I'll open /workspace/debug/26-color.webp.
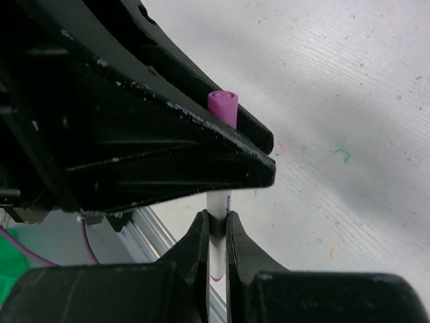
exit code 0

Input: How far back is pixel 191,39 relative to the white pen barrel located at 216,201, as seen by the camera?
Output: About 8.1 inches
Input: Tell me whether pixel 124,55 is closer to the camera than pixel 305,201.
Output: Yep
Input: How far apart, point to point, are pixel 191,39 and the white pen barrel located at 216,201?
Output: About 10.9 inches
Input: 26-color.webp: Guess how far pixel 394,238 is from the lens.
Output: About 8.7 inches
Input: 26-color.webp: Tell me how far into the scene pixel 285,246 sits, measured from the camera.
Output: About 10.9 inches
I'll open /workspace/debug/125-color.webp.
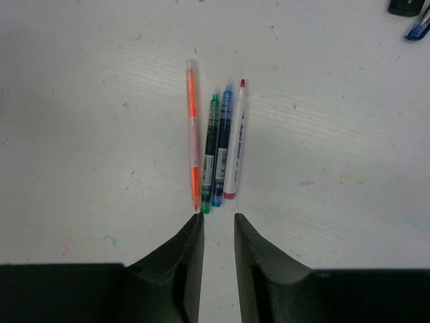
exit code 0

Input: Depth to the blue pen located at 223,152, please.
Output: About 9.8 inches
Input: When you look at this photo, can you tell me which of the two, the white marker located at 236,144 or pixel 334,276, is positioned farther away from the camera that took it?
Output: The white marker located at 236,144
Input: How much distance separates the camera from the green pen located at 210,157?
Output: About 9.9 inches
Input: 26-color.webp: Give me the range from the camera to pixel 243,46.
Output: About 11.6 inches
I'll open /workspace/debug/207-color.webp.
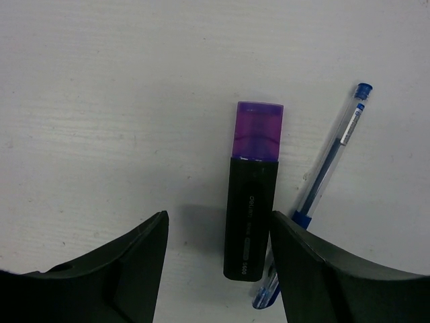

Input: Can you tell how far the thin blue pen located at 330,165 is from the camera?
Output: About 6.3 inches
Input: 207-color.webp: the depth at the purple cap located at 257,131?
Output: About 5.8 inches
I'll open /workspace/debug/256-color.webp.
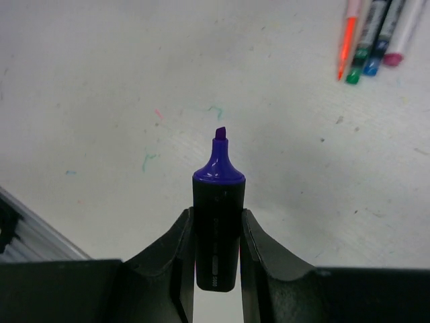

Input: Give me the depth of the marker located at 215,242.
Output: About 5.6 inches
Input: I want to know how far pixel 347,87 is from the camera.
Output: About 8.2 inches
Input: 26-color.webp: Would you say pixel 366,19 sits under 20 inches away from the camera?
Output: Yep
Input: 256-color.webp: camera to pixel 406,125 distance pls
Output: About 7.8 inches
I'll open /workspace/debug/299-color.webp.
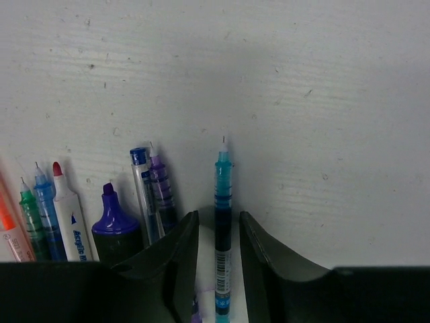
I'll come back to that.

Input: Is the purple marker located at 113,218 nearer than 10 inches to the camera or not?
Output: Yep
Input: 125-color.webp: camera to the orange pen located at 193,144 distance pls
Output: About 9.9 inches
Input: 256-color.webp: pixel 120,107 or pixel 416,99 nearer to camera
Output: Pixel 416,99
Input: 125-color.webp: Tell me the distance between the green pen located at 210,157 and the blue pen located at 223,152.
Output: About 0.5 inches
